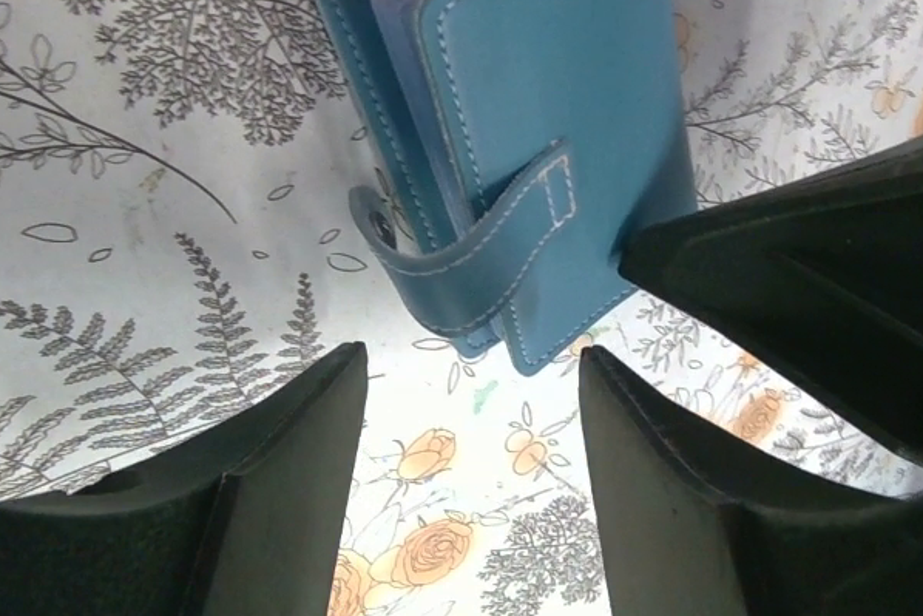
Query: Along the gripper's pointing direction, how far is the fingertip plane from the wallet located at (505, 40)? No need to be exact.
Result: 3cm in the pointing direction.
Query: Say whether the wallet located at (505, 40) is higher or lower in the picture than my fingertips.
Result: The wallet located at (505, 40) is higher in the picture.
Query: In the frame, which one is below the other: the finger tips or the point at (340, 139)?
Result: In the frame, the finger tips are below the point at (340, 139).
